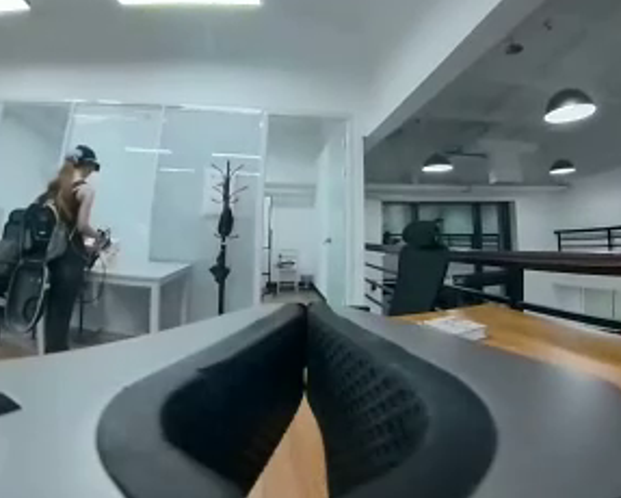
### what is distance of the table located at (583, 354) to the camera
2.6 ft.

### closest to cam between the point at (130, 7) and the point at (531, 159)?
The point at (130, 7).

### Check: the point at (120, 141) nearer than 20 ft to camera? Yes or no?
Yes.

